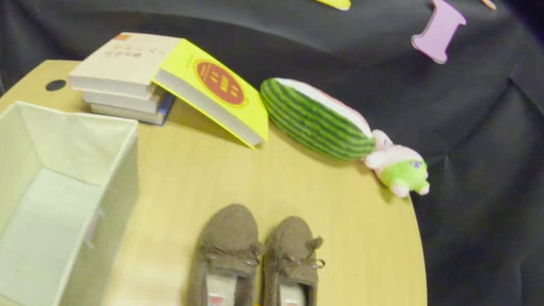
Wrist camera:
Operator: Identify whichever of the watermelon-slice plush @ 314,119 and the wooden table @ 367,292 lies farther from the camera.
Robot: The watermelon-slice plush is more distant.
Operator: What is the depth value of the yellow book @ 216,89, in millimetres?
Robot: About 523 millimetres from the camera.
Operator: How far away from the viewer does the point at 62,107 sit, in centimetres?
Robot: The depth is 46.1 centimetres.
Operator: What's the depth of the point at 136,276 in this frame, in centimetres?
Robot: It's 30.2 centimetres away.
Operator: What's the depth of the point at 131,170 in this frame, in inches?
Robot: Around 11.9 inches.
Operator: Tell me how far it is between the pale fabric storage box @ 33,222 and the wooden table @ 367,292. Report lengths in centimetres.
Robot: Around 63.2 centimetres.
